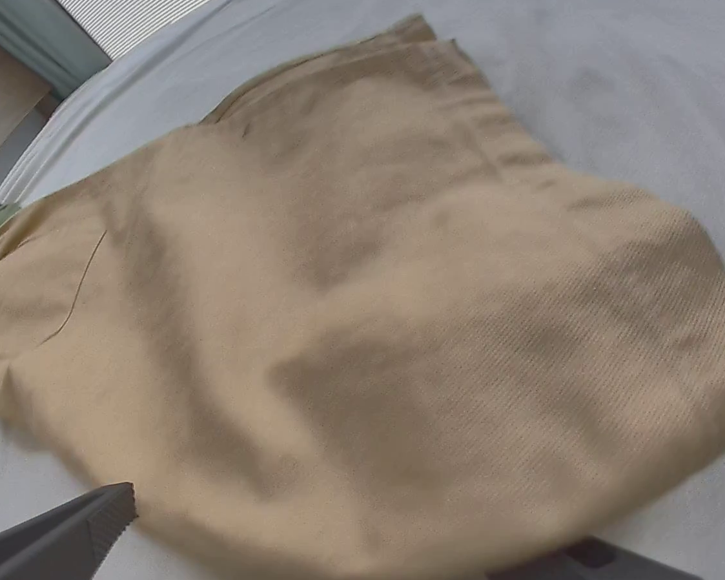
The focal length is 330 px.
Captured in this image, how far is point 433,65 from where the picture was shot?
0.535ft

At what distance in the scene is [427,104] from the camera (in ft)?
0.526

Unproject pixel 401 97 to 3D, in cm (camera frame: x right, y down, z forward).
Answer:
(2.4, -10.0, 16.6)

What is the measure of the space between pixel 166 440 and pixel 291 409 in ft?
0.184

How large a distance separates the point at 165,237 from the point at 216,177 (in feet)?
0.152

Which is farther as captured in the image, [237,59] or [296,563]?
[237,59]

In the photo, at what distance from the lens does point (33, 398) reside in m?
0.112

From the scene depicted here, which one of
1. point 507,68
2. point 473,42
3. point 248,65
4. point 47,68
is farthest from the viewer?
point 47,68

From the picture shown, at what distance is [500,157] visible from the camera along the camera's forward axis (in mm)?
132

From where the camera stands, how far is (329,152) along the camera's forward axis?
16.3 cm

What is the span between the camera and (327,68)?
184mm

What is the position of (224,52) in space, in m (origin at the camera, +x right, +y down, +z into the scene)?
(-0.145, -0.283, 0.327)

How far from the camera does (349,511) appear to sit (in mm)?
80

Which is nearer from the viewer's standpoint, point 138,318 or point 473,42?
point 138,318

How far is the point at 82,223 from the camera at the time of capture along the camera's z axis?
20.2 centimetres

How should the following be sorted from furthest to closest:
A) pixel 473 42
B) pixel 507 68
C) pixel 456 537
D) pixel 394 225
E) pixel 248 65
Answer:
pixel 248 65 > pixel 473 42 > pixel 507 68 > pixel 394 225 > pixel 456 537

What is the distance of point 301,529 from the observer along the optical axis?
0.078 metres

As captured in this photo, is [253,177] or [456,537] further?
[253,177]

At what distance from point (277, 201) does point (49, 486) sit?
206mm

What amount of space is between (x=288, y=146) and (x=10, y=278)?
9.36 inches

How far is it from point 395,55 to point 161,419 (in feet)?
0.714

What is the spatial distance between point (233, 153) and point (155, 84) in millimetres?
350

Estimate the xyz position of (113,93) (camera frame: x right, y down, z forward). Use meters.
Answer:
(-0.422, -0.371, 0.450)
